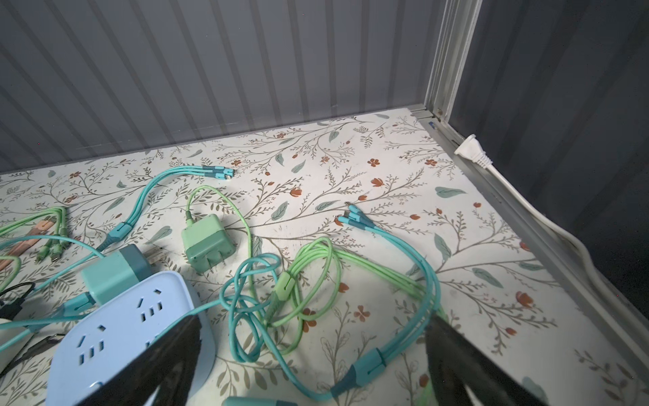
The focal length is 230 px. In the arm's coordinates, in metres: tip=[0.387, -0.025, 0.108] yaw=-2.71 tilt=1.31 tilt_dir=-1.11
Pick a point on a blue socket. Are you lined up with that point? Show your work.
Blue socket: at (123, 327)
Where the gripper would land if lowered straight down: (325, 385)
Error right in the image ≈ -0.152 m
Error up in the image ≈ 0.033 m
Image right, in the arm's axes = (cos(yaw), sin(yaw)) = (cos(-2.71), sin(-2.71)) = (-0.908, -0.418)
Image up, in the arm's axes = (-sin(yaw), cos(yaw)) = (0.418, -0.908)
Move = error right × image right + error up × image up = -0.152 × (-0.908, -0.418) + 0.033 × (0.418, -0.908) = (0.152, 0.034) m
New position = tip + move = (0.387, -0.025) + (0.152, 0.034) = (0.539, 0.009) m
Distance to move = √(0.152² + 0.034²) = 0.156 m
Lined up (within 0.02 m)? 0.156 ≥ 0.02, so no
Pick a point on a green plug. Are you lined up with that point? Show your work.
Green plug: at (207, 242)
Where the gripper would land if lowered straight down: (325, 385)
Error right in the image ≈ -0.110 m
Error up in the image ≈ 0.105 m
Image right, in the arm's axes = (cos(yaw), sin(yaw)) = (cos(-2.71), sin(-2.71)) = (-0.908, -0.418)
Image up, in the arm's axes = (-sin(yaw), cos(yaw)) = (0.418, -0.908)
Move = error right × image right + error up × image up = -0.110 × (-0.908, -0.418) + 0.105 × (0.418, -0.908) = (0.144, -0.049) m
New position = tip + move = (0.387, -0.025) + (0.144, -0.049) = (0.531, -0.074) m
Distance to move = √(0.144² + (-0.049)²) = 0.152 m
Lined up (within 0.02 m)? 0.152 ≥ 0.02, so no
